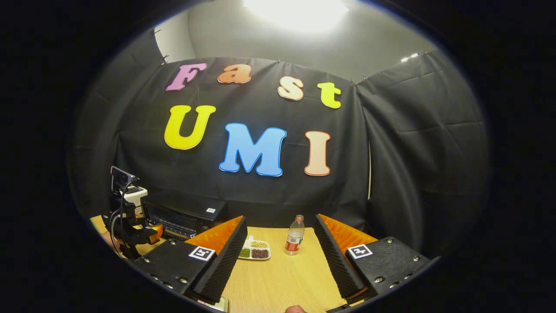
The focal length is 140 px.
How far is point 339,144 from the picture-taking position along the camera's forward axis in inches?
31.68

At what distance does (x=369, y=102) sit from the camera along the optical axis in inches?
32.14

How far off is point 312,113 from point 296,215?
0.690 m

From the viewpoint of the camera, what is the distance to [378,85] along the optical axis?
73.6 cm

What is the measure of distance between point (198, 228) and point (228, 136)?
50.0cm

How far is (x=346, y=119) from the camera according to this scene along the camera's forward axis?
33.37 inches

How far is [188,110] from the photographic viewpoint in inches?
23.95

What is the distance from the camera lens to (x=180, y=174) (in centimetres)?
59.3

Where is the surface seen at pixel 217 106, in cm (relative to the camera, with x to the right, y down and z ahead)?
(-33.7, -33.2, 65.0)

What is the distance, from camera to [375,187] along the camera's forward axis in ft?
2.372

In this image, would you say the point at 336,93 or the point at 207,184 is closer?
the point at 207,184

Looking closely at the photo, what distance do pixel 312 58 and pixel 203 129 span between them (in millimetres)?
1170

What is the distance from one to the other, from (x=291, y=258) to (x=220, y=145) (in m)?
0.670

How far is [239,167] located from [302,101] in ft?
1.904

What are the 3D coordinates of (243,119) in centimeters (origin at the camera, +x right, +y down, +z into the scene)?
(-18.9, -24.0, 67.9)

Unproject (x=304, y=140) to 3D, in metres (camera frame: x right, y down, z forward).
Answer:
(0.139, -0.124, 0.752)

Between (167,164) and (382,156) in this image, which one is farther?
(382,156)

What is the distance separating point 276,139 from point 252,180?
270mm

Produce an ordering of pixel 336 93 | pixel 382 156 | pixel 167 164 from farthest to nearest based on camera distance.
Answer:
pixel 336 93, pixel 382 156, pixel 167 164

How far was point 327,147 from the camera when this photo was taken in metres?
0.783

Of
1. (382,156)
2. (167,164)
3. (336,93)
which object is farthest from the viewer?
(336,93)

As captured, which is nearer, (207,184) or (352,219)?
(207,184)

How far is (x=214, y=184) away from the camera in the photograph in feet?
2.081
